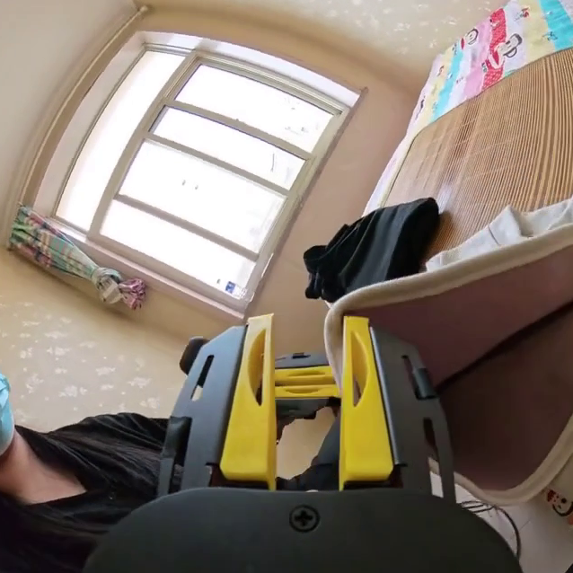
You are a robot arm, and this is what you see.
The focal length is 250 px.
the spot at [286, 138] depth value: 1.62 metres.
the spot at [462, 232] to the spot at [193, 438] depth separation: 0.36 metres.
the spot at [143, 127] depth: 1.52 metres.
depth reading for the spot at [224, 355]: 0.09 metres.
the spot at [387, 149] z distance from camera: 1.43 metres.
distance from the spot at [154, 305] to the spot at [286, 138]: 1.43 metres.
